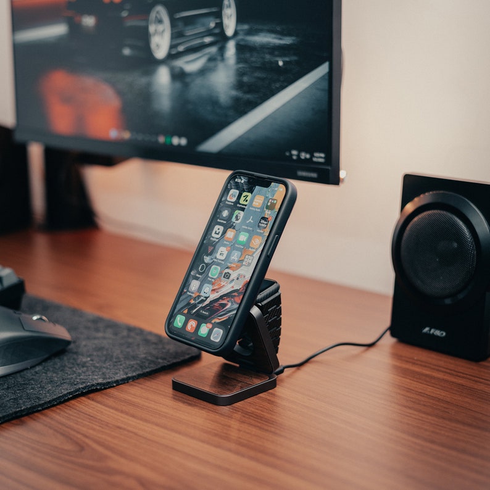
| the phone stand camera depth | 807 mm |
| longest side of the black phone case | 141 mm |
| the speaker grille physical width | 74 mm |
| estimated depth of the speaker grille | 856 mm |
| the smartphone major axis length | 143 mm |
